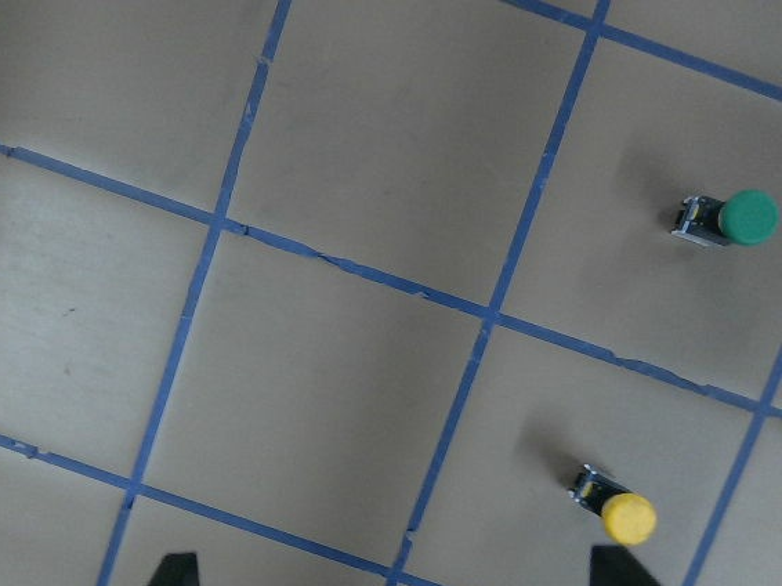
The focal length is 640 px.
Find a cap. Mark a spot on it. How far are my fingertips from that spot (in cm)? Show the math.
Where the fingertips would meet: pixel (389, 563), depth ≈ 16.0 cm
Cap: pixel (626, 514), depth ≈ 46.9 cm
Forward = object depth - fingertip depth = 46.9 - 16.0 = 30.9 cm
Right of the fingertips ≈ 19.5 cm
Down from the fingertips ≈ 7.6 cm
Straight-line distance = sqrt(forward^2 + right^2 + down^2) = sqrt(30.9^2 + 19.5^2 + 7.6^2) = 37.3 cm
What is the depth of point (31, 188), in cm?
53.0
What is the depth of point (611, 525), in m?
0.470
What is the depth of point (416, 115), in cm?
51.4
